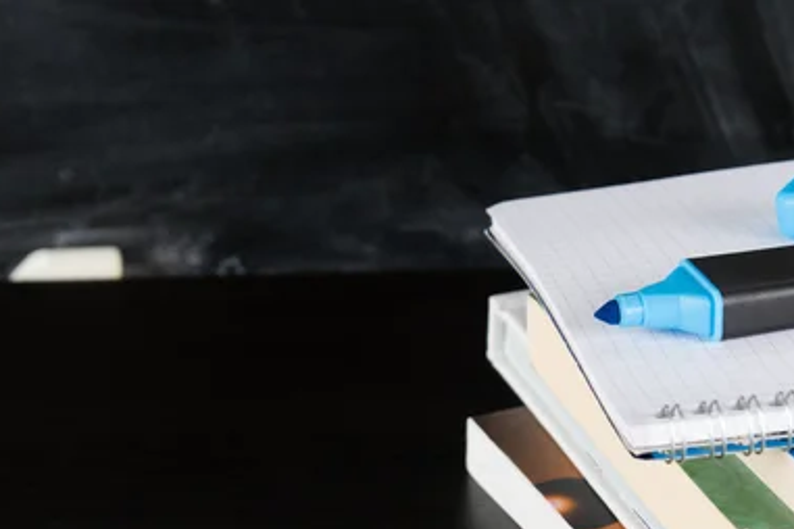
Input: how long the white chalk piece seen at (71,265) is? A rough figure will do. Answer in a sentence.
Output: Taking its longest dimension, the white chalk piece seen at (71,265) measures about 0.04 m.
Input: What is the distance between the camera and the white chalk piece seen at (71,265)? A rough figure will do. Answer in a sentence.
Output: In this image, the depth of the white chalk piece seen at (71,265) is roughly 0.96 m.
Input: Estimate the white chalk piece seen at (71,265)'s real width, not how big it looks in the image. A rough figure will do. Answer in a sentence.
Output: A gripper closing on the white chalk piece seen at (71,265) needs an opening of about 0.01 m.
